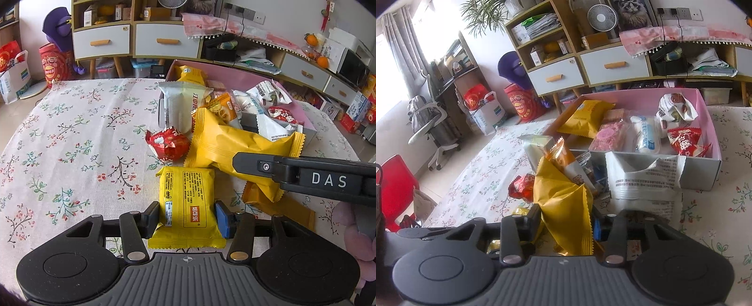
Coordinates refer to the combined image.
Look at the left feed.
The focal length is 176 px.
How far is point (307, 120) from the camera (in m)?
0.251
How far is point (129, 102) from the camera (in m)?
0.287
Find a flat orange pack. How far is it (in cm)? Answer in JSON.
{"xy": [291, 208], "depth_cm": 17.7}
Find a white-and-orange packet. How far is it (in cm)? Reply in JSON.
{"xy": [183, 103], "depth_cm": 19.3}
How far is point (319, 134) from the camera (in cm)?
31.9
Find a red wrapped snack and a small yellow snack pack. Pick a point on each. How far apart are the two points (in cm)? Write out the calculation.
Red wrapped snack: pixel (168, 143), depth: about 18.2 cm
Small yellow snack pack: pixel (187, 202), depth: about 13.9 cm
Offset across the image: about 5.5 cm
Depth offset = 18.2 - 13.9 = 4.3 cm
Straight-line distance = sqrt(offset across the image^2 + depth offset^2) = sqrt(5.5^2 + 4.3^2) = 7.0 cm
